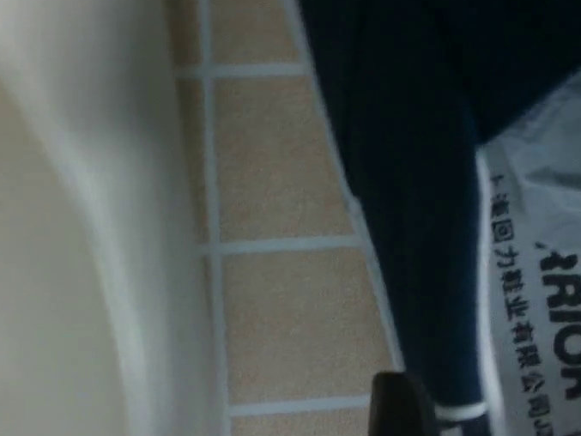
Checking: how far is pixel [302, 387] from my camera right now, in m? The depth is 0.187 m.
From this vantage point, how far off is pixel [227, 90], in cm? Around 17.7 cm.
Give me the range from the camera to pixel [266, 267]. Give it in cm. Roughly 18.3 cm.
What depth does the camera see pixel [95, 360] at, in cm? I'd say 16.4 cm.
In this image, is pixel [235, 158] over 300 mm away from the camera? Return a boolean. false
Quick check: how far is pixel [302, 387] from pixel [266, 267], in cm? approx 3.1 cm
